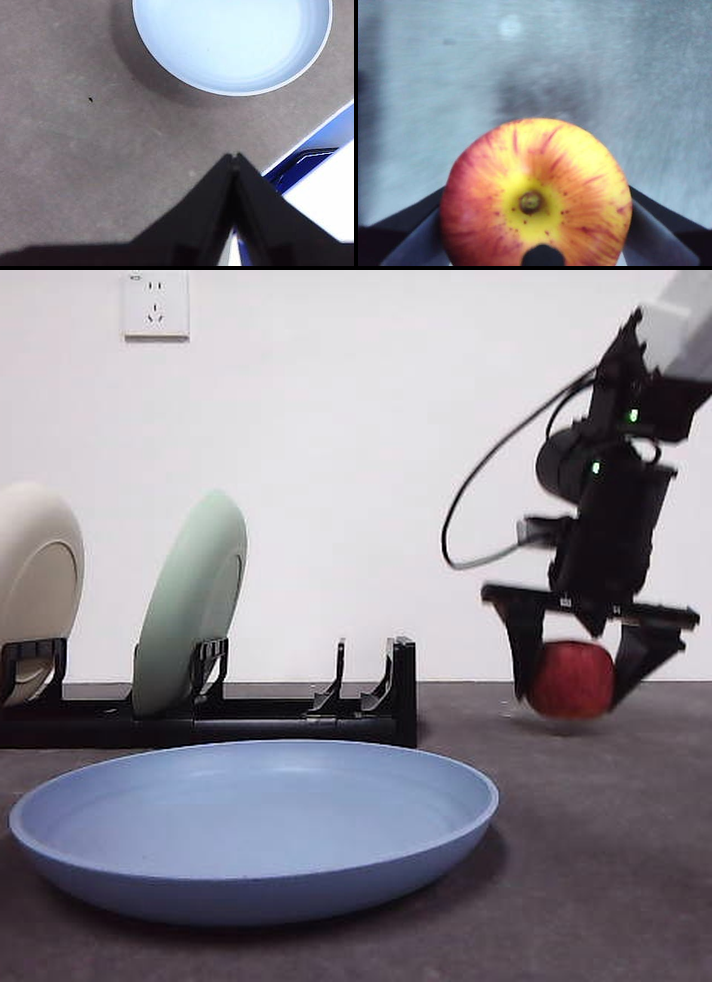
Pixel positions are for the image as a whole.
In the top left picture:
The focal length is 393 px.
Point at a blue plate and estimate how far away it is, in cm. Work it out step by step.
Pixel: (231, 4)
Opposite edges: (132, 6), (332, 6)
Apparent size = 332 - 132 = 200 px
True size ≈ 20.0 cm
Distance from the camera = focal length × true size / apparent size = 393 × 20.0 / 200 = 39.3 cm
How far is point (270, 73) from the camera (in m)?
0.393
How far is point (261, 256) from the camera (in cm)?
7.9
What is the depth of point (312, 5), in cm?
41.6
